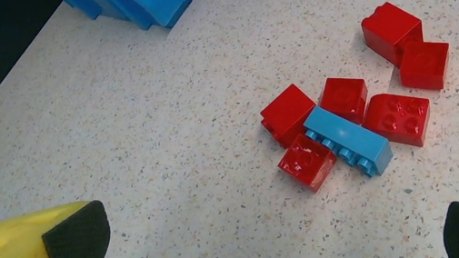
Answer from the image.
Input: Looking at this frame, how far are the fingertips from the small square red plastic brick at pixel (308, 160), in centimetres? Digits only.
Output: 18.1
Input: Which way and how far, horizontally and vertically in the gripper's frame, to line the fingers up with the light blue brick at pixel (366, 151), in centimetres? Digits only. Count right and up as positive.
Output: (6.3, -7.6)
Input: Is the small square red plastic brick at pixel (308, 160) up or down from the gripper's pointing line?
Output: down
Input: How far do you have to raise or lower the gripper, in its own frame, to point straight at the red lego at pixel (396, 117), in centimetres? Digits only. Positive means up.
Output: -6.4
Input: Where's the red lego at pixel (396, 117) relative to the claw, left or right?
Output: right
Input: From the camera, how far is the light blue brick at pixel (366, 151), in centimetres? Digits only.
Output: 24.7
